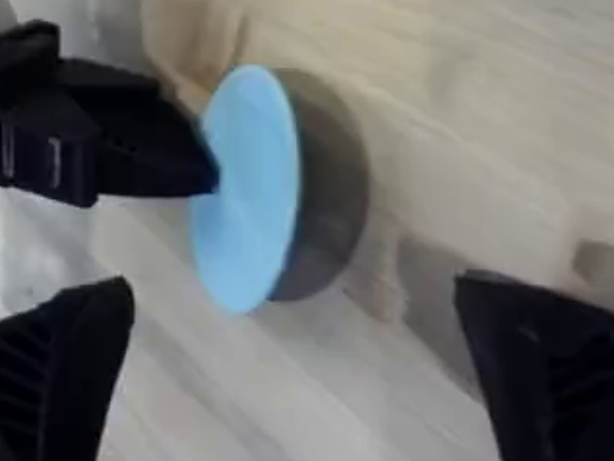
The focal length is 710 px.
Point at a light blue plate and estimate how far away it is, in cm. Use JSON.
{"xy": [245, 217], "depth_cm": 33.2}
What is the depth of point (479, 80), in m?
0.279
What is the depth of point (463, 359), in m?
0.292
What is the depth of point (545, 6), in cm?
26.2
